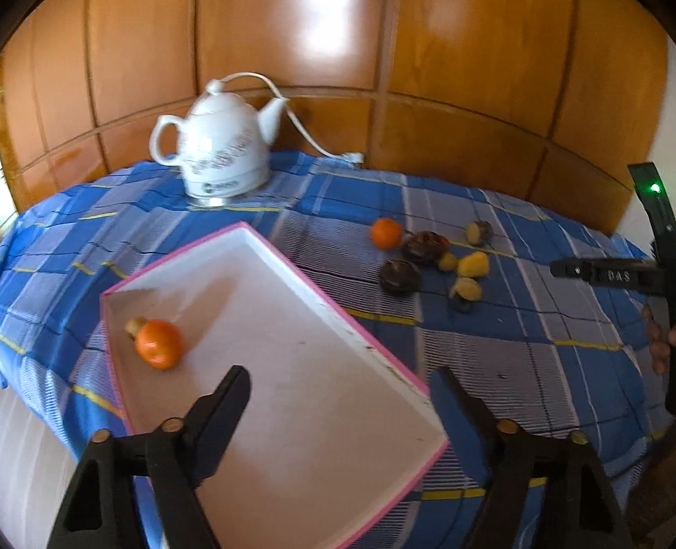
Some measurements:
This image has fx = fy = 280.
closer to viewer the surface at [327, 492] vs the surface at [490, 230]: the surface at [327, 492]
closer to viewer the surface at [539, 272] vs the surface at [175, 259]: the surface at [175, 259]
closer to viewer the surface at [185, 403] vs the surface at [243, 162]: the surface at [185, 403]
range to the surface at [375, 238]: 32 centimeters
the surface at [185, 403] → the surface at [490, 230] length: 42 centimeters
